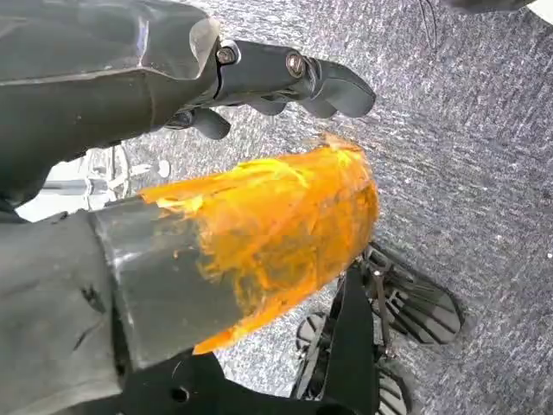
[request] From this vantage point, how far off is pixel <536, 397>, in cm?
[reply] Approx. 51.4 cm.
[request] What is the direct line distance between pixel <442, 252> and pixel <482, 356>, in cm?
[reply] Approx. 16.5 cm.
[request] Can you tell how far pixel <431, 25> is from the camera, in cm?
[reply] Approx. 59.7 cm.
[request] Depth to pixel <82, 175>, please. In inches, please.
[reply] Approx. 46.0 in.
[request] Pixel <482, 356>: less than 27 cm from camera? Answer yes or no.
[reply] No.
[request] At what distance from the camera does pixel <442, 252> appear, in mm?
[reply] Approx. 590 mm.
